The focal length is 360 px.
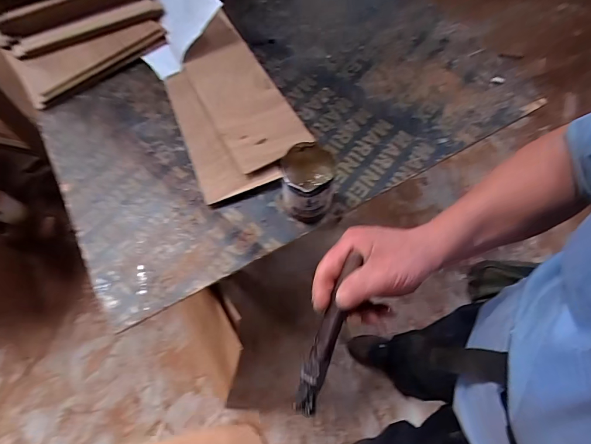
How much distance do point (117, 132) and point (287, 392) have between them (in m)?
0.929

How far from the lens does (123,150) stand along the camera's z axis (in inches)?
26.79

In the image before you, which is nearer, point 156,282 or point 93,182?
point 156,282

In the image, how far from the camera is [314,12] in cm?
83.7

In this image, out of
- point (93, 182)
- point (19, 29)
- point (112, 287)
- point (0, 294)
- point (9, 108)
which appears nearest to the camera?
point (112, 287)

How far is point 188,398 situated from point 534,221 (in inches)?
45.49

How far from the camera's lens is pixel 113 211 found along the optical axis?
635mm

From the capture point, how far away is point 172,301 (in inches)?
22.31

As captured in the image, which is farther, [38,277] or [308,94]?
[38,277]

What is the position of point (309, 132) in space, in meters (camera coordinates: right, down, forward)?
(0.027, -0.169, 0.685)

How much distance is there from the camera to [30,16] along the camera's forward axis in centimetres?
73.3

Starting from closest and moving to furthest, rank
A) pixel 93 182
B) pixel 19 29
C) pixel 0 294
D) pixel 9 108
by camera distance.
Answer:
pixel 93 182, pixel 19 29, pixel 9 108, pixel 0 294

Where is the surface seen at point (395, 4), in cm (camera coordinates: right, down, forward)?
(23.8, -51.7, 86.8)

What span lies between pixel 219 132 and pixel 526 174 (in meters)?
0.501

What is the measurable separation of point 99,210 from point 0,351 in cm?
100.1

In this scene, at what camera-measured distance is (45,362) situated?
1.227 meters

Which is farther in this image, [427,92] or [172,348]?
[172,348]

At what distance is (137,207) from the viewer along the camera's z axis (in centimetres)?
63.8

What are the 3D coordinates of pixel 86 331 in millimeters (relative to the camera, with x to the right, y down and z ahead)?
(-724, 379, 1263)

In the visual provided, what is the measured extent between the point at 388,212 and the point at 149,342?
998mm

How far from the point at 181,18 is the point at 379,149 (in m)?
0.495

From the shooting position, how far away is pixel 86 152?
68.1cm

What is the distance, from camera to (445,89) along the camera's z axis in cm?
75.3
